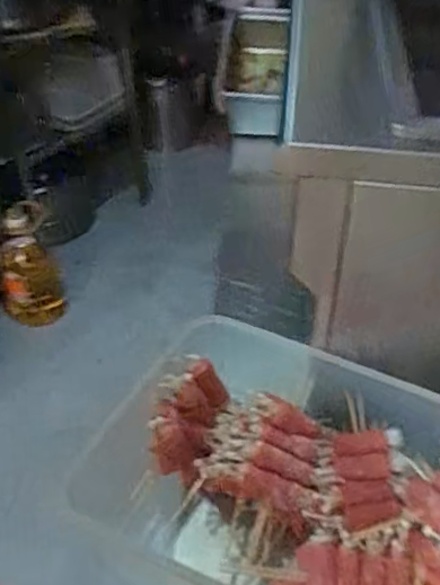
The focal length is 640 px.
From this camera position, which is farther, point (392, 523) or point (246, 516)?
point (246, 516)

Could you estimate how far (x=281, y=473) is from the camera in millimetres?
485

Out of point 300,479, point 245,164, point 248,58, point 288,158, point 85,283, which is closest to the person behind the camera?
point 288,158

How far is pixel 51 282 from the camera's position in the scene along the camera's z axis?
175.3cm

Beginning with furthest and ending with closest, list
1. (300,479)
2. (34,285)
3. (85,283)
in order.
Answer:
(85,283) > (34,285) > (300,479)

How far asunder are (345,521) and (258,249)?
1.613m

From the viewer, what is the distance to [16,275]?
5.630 feet

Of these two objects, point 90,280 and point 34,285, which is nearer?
point 34,285

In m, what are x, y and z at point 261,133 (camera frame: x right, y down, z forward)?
(0.063, -0.235, 0.966)

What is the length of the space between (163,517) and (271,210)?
1.529m

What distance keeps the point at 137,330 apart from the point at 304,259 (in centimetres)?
155.7

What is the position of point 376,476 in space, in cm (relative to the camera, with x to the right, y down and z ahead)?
(12.0, 14.1, 47.6)

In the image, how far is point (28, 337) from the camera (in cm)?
191.6

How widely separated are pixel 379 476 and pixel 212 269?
5.391ft

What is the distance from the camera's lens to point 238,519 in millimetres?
515

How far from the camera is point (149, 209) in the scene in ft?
6.795

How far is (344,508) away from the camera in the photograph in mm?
470

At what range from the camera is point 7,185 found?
169.5cm

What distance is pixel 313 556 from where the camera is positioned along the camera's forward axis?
44.8cm

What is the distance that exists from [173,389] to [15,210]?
4.020ft

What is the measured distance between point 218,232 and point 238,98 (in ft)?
3.773

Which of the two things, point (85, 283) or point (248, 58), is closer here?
point (248, 58)

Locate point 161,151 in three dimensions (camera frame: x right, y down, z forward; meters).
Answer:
(-0.173, -0.432, 2.042)
